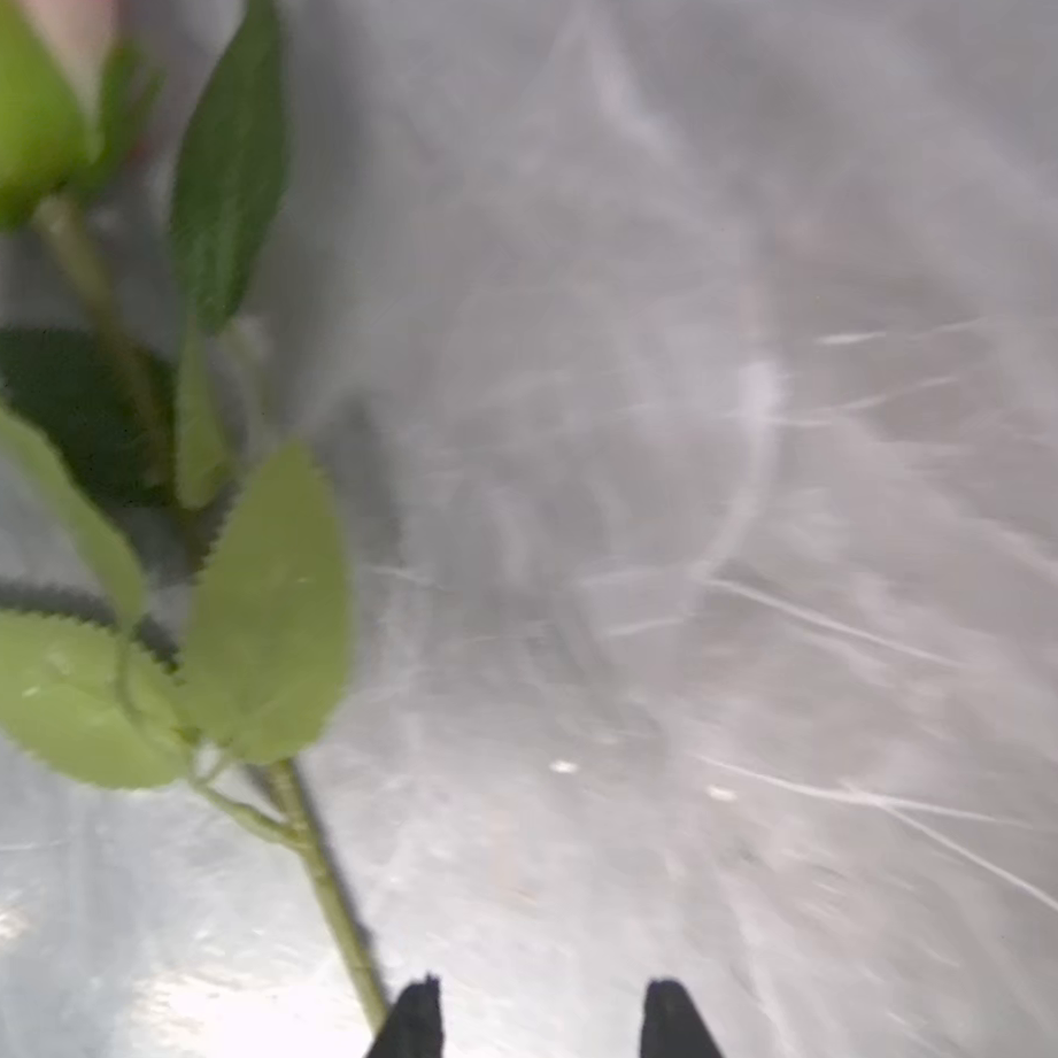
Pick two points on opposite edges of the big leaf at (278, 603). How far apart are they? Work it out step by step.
True size ≈ 2.8 cm
Edge pixels: (195, 584), (352, 620)
Size in pixels = √((352 − 195)² + (620 − 584)²) = 161 px
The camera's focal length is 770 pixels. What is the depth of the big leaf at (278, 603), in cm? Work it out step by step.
Depth = focal length × true size / size in pixels = 770 × 2.8 / 161 = 13.4 cm
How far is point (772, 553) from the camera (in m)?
0.184
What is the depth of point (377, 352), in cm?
16.2
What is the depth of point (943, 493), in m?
0.194
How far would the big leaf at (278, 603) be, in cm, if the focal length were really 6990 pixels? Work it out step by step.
Depth = focal length × true size / size in pixels = 6990 × 2.8 / 161 = 121.6 cm
